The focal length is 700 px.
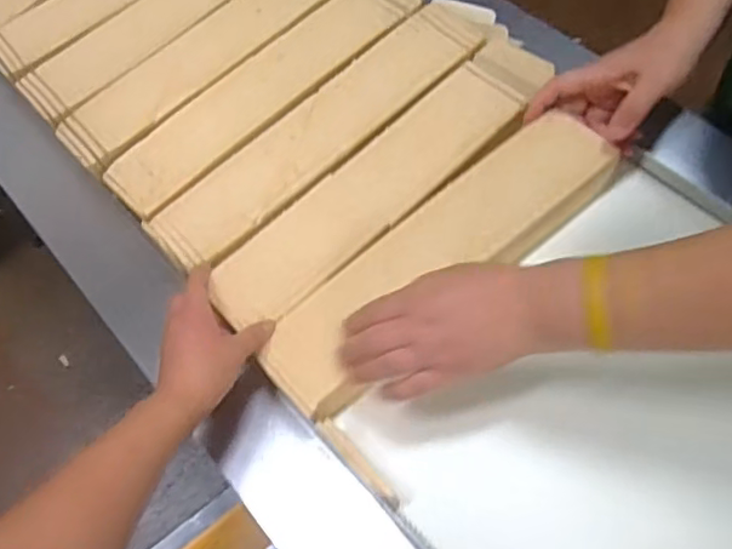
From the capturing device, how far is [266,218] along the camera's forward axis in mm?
634

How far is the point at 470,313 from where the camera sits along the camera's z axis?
491 millimetres

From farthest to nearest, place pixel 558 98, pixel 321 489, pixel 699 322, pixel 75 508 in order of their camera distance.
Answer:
1. pixel 558 98
2. pixel 321 489
3. pixel 699 322
4. pixel 75 508

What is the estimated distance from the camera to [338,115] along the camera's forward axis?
0.675 metres

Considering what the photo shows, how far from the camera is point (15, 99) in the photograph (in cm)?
70.2

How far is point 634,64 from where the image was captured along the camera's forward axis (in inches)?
24.72

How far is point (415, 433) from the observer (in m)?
0.613

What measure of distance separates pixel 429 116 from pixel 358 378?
0.271 metres

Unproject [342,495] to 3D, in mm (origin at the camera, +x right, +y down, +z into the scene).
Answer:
(-23, 180, 590)

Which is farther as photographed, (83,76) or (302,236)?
(83,76)

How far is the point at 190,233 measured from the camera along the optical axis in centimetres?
62.7

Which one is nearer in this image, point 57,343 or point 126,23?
point 126,23

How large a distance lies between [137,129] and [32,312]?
1094mm

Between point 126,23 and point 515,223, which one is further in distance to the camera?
point 126,23

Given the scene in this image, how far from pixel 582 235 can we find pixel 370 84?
24.6 cm

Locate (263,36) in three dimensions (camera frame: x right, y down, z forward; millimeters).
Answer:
(-111, -254, 726)

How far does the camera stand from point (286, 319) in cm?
58.9

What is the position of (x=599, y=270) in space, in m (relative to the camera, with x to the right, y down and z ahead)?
(0.143, -0.004, 0.468)

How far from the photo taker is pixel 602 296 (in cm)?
46.2

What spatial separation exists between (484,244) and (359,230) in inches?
4.22

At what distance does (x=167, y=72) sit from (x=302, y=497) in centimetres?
44.4

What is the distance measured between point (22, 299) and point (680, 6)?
148.0 cm

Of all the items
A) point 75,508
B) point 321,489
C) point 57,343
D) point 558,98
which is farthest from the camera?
point 57,343
